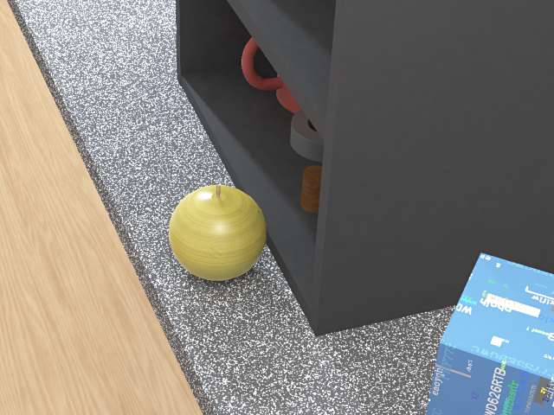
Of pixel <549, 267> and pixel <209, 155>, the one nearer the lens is pixel <549, 267>.
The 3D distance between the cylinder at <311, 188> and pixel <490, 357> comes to 366 mm.
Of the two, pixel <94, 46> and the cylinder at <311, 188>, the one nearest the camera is the cylinder at <311, 188>.
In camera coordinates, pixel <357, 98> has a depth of 608 mm.
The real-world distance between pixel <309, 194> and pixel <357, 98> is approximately 198 mm.
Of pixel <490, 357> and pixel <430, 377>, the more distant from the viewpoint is pixel <430, 377>.
